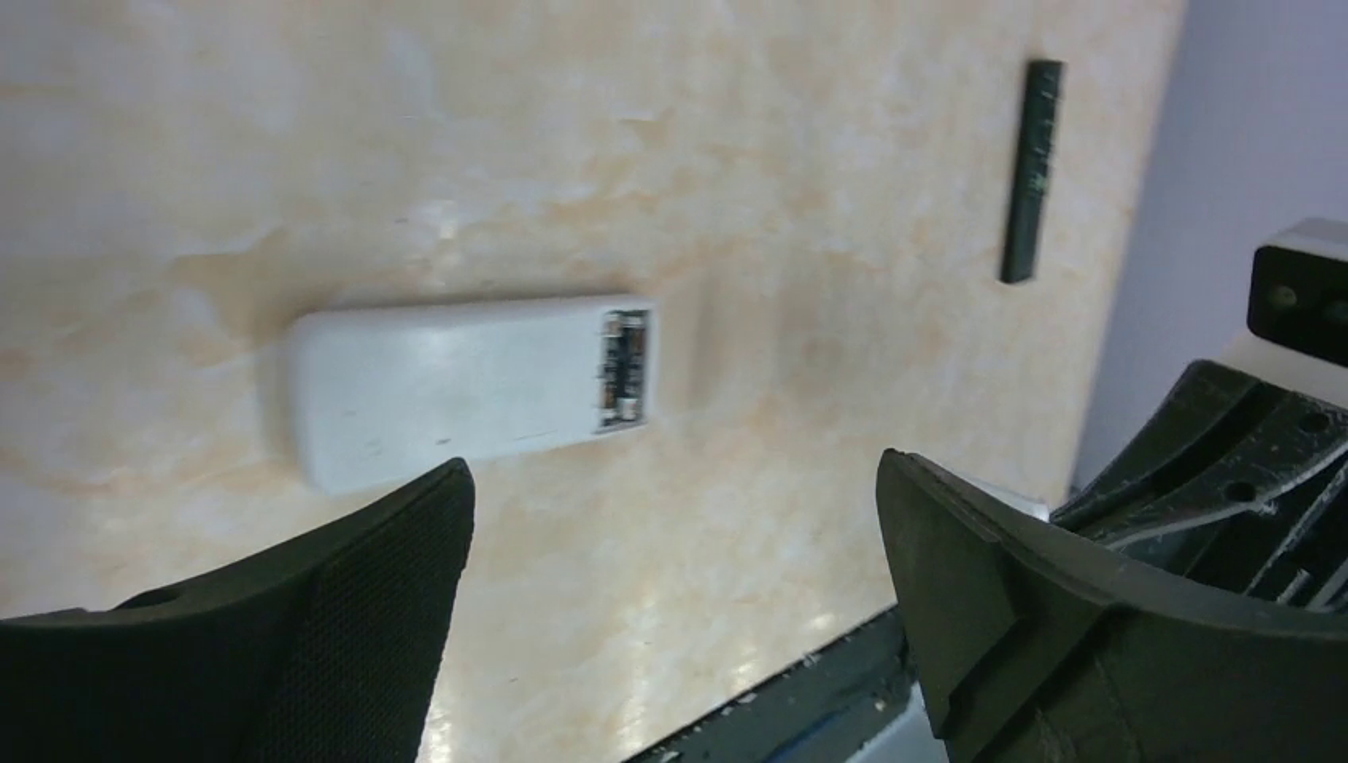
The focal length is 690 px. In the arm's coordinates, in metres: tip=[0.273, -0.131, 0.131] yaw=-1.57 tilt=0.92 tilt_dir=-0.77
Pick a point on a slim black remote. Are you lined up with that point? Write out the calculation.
Slim black remote: at (1030, 167)
Going straight down, the gripper lands at: (476, 381)
Offset right in the picture ≈ 0.421 m
Offset up in the picture ≈ 0.078 m
Picture right, in the arm's axes = (cos(yaw), sin(yaw)) = (cos(-1.57), sin(-1.57)) = (0.001, -1.000)
Picture up, in the arm's axes = (-sin(yaw), cos(yaw)) = (1.000, 0.001)
Move = offset right × picture right + offset up × picture up = 0.421 × (0.001, -1.000) + 0.078 × (1.000, 0.001) = (0.078, -0.421) m
Target = tip + move = (0.273, -0.131) + (0.078, -0.421) = (0.351, -0.552) m
Length of the move = √(0.078² + (-0.421)²) = 0.428 m
Lined up (within 0.02 m)? 0.428 ≥ 0.02, so no
